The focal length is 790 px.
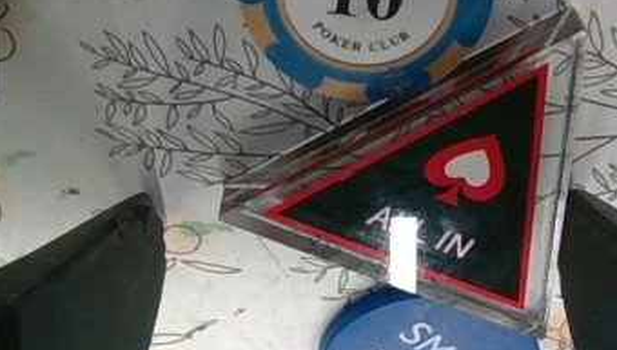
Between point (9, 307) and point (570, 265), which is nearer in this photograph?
point (9, 307)

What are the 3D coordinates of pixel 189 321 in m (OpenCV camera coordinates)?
(-0.025, 0.031, 0.174)

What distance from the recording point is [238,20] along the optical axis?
0.420 feet

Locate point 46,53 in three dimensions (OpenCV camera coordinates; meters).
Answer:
(-0.044, -0.021, 0.134)

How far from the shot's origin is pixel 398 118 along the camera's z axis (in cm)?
13.4

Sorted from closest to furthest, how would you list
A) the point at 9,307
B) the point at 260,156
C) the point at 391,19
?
1. the point at 9,307
2. the point at 391,19
3. the point at 260,156

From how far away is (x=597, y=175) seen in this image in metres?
0.14

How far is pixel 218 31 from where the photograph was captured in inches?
5.09

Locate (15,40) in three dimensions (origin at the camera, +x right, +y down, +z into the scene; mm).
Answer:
(-48, -22, 132)

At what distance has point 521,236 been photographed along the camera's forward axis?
0.14m

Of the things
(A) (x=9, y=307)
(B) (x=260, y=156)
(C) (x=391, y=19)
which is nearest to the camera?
(A) (x=9, y=307)

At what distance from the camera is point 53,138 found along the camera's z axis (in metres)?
0.14

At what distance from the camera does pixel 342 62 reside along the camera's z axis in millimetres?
130

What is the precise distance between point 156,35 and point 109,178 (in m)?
0.03

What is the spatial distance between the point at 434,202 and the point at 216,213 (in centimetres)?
4.2

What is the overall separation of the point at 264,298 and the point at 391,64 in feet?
0.21

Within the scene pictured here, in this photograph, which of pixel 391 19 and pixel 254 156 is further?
pixel 254 156

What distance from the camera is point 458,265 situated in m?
0.15

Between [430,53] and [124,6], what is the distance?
0.166 feet

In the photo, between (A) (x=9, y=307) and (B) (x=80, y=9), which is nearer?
(A) (x=9, y=307)

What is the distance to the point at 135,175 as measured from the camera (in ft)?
0.49
